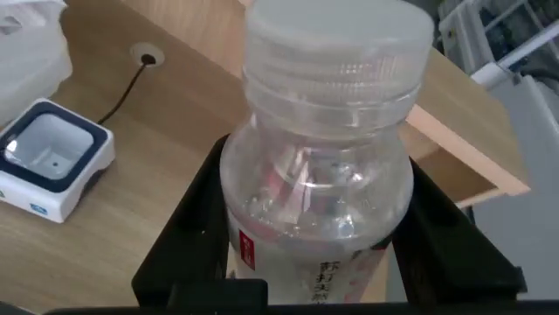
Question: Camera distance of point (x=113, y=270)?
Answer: ~34.9 cm

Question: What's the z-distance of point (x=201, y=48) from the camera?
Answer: ~56.0 cm

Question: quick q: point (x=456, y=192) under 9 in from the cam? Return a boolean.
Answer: false

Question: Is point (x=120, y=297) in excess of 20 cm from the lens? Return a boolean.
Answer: true

